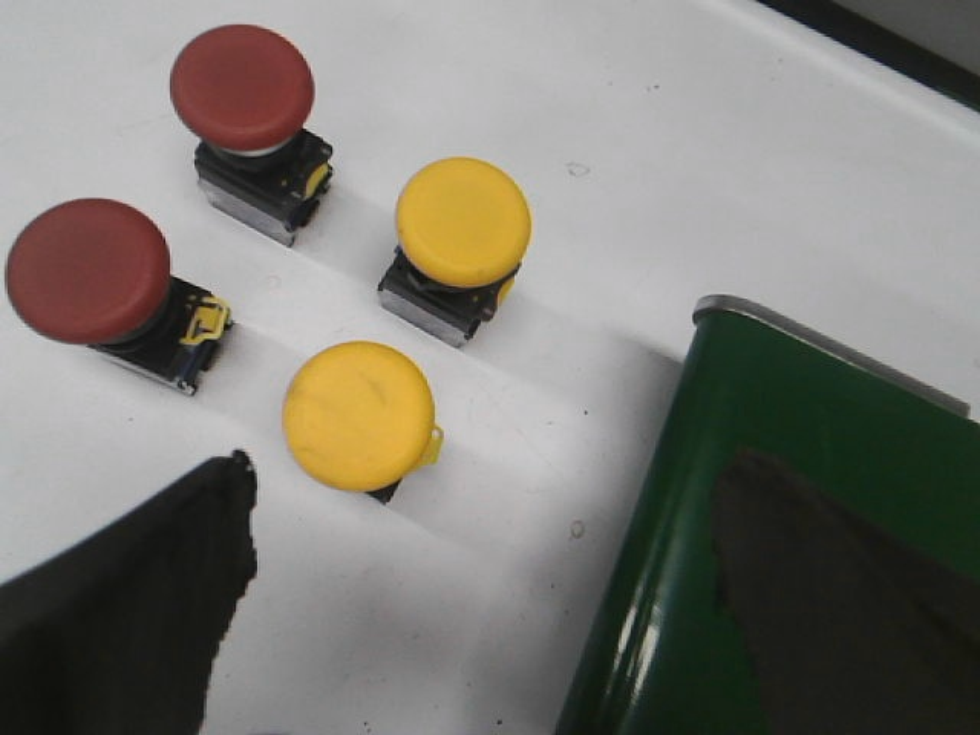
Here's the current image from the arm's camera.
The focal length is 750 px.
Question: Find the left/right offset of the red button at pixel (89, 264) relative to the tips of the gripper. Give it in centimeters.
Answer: 9.8 cm to the left.

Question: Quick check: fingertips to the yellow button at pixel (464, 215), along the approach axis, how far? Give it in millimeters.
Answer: 111 mm.

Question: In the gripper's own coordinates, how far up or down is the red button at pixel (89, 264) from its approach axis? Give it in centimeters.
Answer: 2.2 cm up.

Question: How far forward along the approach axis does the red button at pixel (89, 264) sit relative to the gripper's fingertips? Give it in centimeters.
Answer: 8.7 cm.

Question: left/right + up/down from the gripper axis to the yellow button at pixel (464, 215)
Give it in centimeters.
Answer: 0.5 cm to the left, 3.0 cm up.

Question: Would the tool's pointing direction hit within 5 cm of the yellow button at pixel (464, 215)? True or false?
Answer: True.

